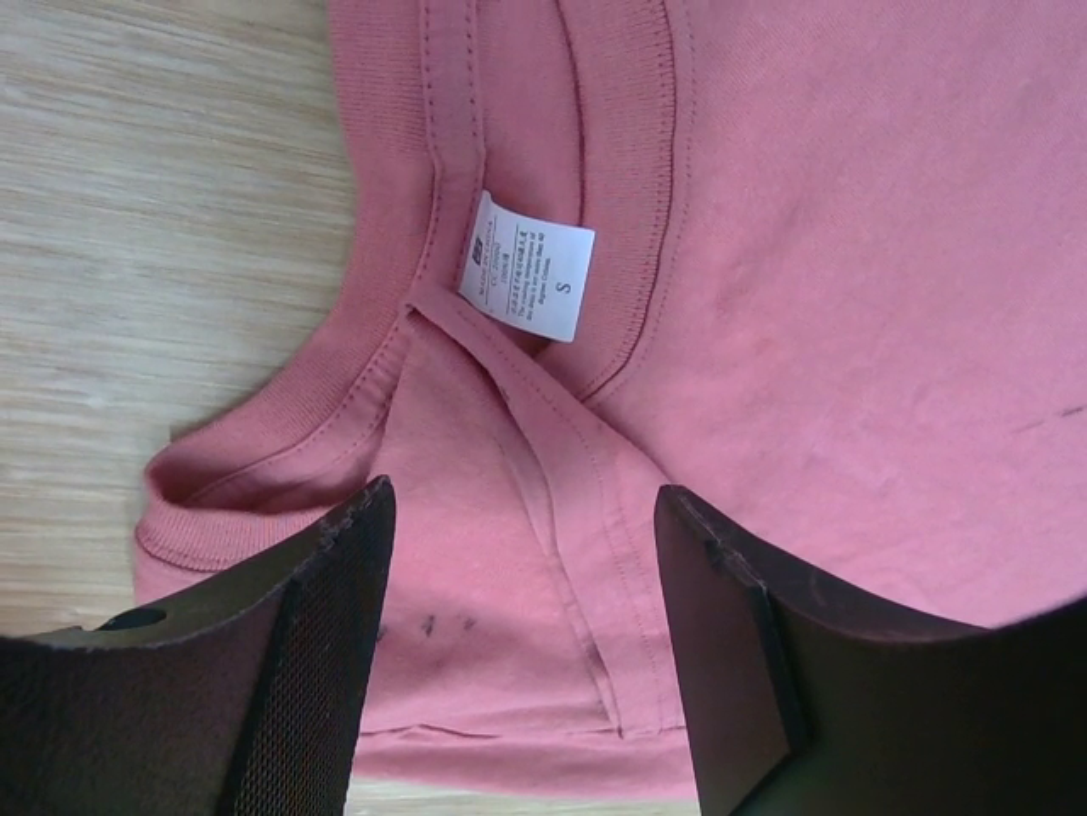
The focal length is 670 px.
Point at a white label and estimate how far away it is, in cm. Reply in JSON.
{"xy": [527, 264], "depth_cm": 14.9}
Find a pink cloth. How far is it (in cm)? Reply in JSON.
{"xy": [827, 191], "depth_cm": 16.6}
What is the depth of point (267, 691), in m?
0.076
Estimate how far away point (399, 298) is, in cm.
16.1
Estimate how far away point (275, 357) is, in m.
0.164
